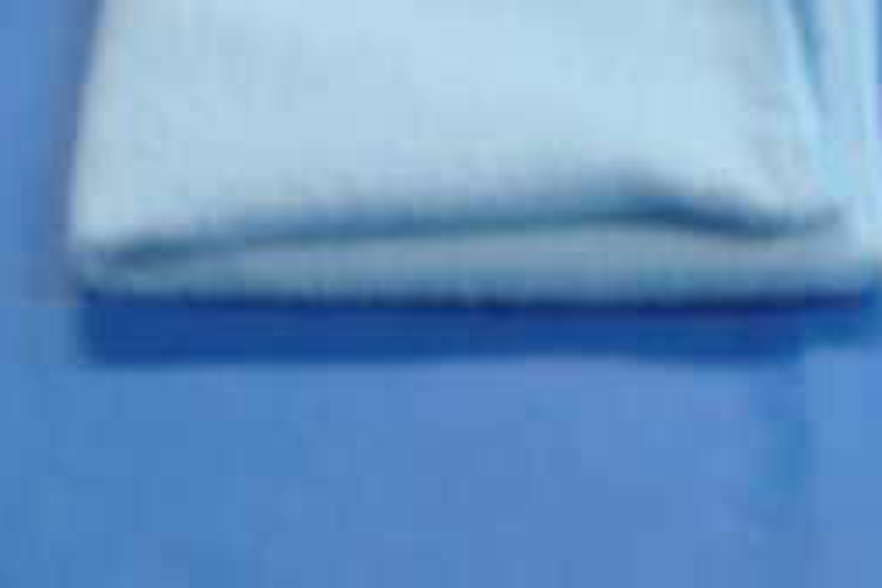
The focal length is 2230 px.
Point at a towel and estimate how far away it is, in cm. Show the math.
Position in the image: (432, 50)
Edge pixels: (96, 54), (876, 54)
Apparent span = 876 - 96 = 780 px
Physical span ≈ 14.9 cm
Depth = focal length × physical span / apparent span = 2230 × 14.9 / 780 = 42.6 cm
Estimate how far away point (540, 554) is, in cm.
36.8
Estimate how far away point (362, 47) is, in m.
0.421
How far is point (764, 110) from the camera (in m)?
0.409
